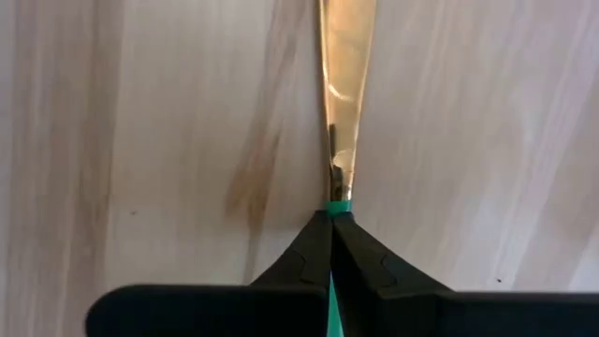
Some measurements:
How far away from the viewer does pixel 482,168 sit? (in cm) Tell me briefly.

Pixel 482,168 appears at a camera distance of 12.4 centimetres.

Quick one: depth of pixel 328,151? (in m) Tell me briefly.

Pixel 328,151 is at a depth of 0.102 metres.

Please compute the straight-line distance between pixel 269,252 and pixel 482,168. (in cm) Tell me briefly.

Taking depth into account, pixel 269,252 and pixel 482,168 are 9.3 centimetres apart.

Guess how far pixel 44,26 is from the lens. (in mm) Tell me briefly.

In this image, the depth of pixel 44,26 is roughly 71 millimetres.

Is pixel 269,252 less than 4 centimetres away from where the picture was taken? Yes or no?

No

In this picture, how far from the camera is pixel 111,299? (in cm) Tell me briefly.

Pixel 111,299 has a depth from the camera of 3.4 centimetres.

